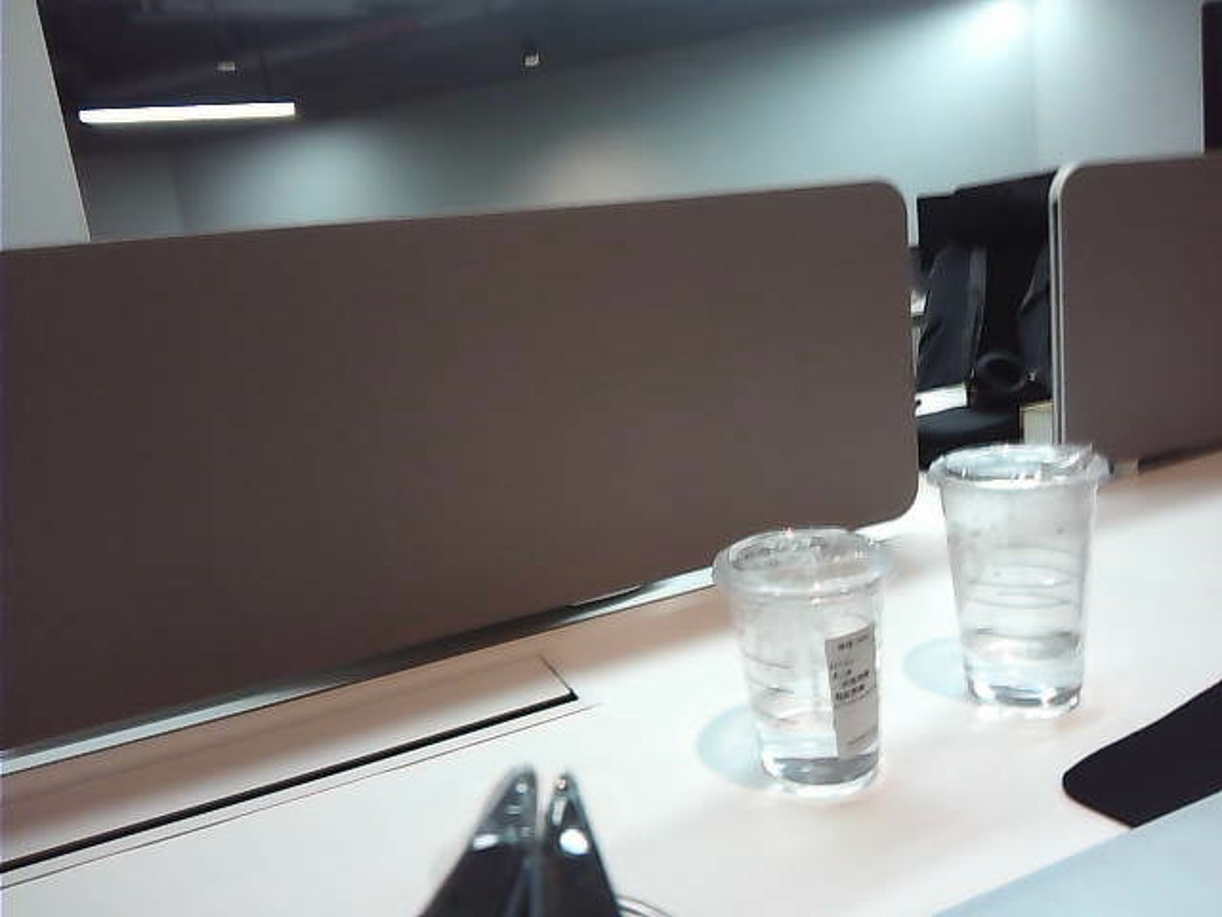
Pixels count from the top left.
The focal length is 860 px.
<question>0.03 m wide hole, the dome-lidded cup pass or not</question>
<answer>No</answer>
<question>I want to know how far the dome-lidded cup is from the camera. (in m)</question>
<answer>0.451 m</answer>
<question>The length of the dome-lidded cup is what (m)?</question>
<answer>0.140 m</answer>
